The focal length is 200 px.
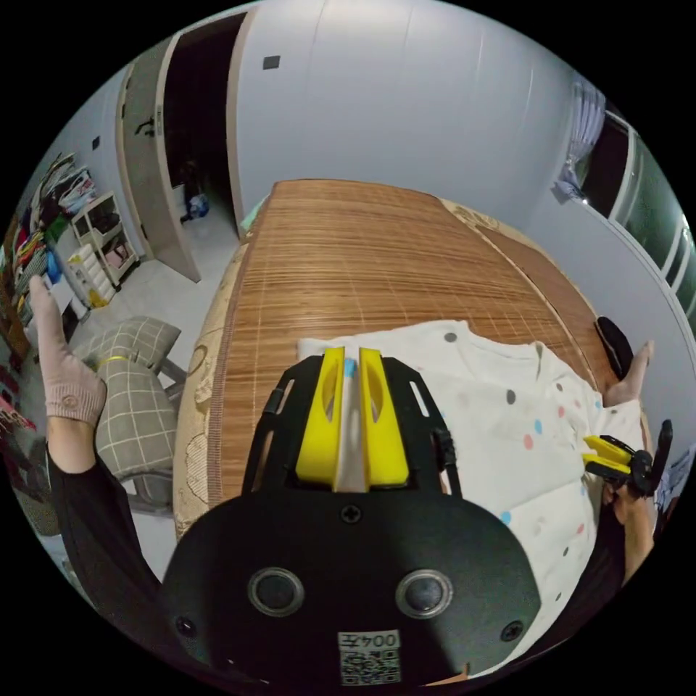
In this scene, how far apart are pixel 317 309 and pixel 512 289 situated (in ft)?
2.177

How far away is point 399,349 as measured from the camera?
321 mm

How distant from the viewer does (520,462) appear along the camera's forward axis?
240 millimetres

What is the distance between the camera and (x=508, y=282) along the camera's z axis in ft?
1.914

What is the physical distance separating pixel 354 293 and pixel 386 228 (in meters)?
0.424

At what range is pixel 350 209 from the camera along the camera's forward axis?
723 millimetres

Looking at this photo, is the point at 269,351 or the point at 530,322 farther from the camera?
the point at 530,322

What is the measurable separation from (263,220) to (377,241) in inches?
15.63

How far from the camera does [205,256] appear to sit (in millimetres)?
1676

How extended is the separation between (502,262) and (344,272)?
739 millimetres

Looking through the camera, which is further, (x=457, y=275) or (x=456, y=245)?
(x=456, y=245)

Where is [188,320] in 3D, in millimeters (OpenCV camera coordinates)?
(-1219, -255, 1242)

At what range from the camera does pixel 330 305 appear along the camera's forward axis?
1.227 feet

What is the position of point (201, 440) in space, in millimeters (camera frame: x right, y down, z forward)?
(-199, 114, 216)

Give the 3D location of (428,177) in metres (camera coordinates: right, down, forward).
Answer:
(0.747, -1.704, 1.443)

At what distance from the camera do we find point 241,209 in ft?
5.150

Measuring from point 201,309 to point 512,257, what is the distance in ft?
6.698

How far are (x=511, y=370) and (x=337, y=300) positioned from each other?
15.38 inches

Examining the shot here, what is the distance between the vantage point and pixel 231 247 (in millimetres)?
1785

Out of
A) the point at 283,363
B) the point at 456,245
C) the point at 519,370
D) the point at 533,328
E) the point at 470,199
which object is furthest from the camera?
the point at 470,199

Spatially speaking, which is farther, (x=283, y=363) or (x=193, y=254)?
(x=193, y=254)

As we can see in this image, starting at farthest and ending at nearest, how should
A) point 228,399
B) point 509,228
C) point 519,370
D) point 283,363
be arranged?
1. point 509,228
2. point 519,370
3. point 283,363
4. point 228,399

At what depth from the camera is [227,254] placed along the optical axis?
170.8cm
